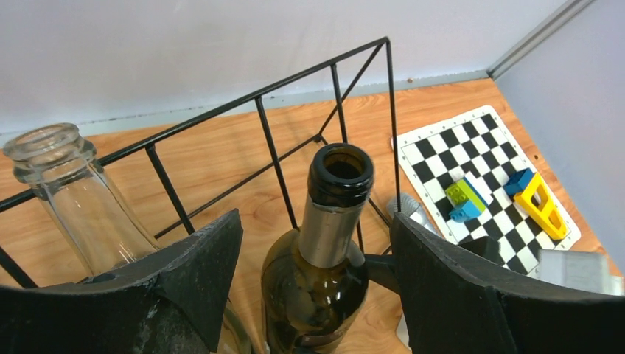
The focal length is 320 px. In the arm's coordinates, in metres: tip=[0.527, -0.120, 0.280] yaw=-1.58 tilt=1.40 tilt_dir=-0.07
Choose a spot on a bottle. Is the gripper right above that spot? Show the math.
Bottle: at (313, 276)
Where the gripper would land: (315, 217)
Gap right in the image ≈ 0.015 m
Gap up in the image ≈ -0.017 m
Image right, in the arm's axes = (cos(yaw), sin(yaw)) = (cos(-1.58), sin(-1.58)) = (-0.009, -1.000)
Image up, in the arm's axes = (-sin(yaw), cos(yaw)) = (1.000, -0.009)
Move = gap right × image right + gap up × image up = 0.015 × (-0.009, -1.000) + (-0.017) × (1.000, -0.009) = (-0.017, -0.015) m
New position = tip + move = (0.527, -0.120) + (-0.017, -0.015) = (0.510, -0.135) m
Length of the move = √((-0.017)² + (-0.015)²) = 0.023 m
Lined up (within 0.02 m)? 0.023 ≥ 0.02, so no
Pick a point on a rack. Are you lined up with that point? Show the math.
Rack: at (146, 145)
Where the gripper would land: (315, 217)
Gap right in the image ≈ -0.090 m
Gap up in the image ≈ 0.053 m
Image right, in the arm's axes = (cos(yaw), sin(yaw)) = (cos(-1.58), sin(-1.58)) = (-0.009, -1.000)
Image up, in the arm's axes = (-sin(yaw), cos(yaw)) = (1.000, -0.009)
Move = gap right × image right + gap up × image up = -0.090 × (-0.009, -1.000) + 0.053 × (1.000, -0.009) = (0.054, 0.090) m
New position = tip + move = (0.527, -0.120) + (0.054, 0.090) = (0.581, -0.030) m
Length of the move = √(0.054² + 0.090²) = 0.105 m
Lined up (within 0.02 m)? 0.105 ≥ 0.02, so no
